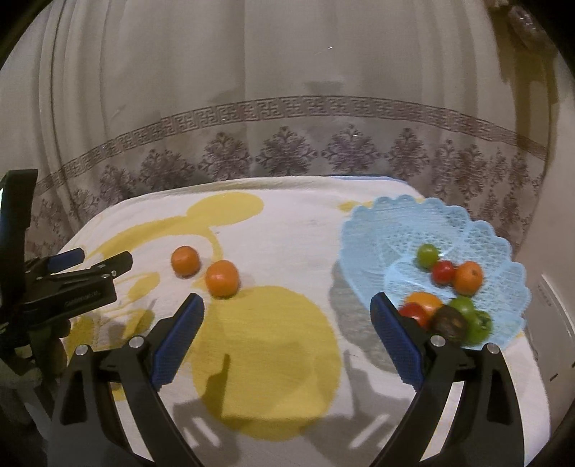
front-most of the light blue lattice basket at <403, 223>, the patterned curtain at <288, 108>:
the light blue lattice basket
which nearer the spot at <238, 337> vs the spot at <444, 116>:
the spot at <238, 337>
nearest pick (the spot at <214, 185>, the spot at <424, 255>):
the spot at <424, 255>
the spot at <160, 272> distance from viewpoint:
10.4 in
est. distance the light blue lattice basket at <403, 223> to the patterned curtain at <288, 108>:
13.7 in
